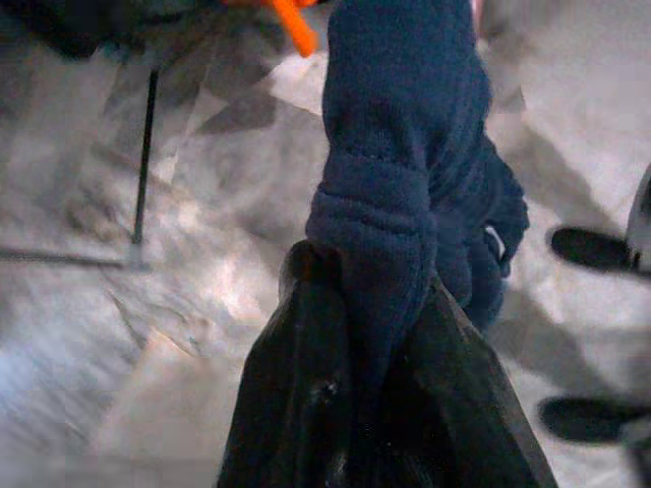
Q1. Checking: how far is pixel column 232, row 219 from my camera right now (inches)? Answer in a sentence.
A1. Pixel column 232, row 219 has a depth from the camera of 36.0 inches.

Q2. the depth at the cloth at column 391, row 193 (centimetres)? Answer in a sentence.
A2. The cloth at column 391, row 193 lies at roughly 6.7 centimetres from the camera.

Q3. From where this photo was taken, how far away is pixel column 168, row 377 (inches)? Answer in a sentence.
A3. From the lens, pixel column 168, row 377 is about 35.3 inches away.

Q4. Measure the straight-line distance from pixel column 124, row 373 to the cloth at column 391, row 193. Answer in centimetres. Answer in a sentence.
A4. The cloth at column 391, row 193 lies at a distance from pixel column 124, row 373 of about 103.2 centimetres.

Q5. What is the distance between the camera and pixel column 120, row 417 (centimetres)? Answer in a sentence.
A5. The estimated depth of pixel column 120, row 417 from the camera is 91.7 centimetres.

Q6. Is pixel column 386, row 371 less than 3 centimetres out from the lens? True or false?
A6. false

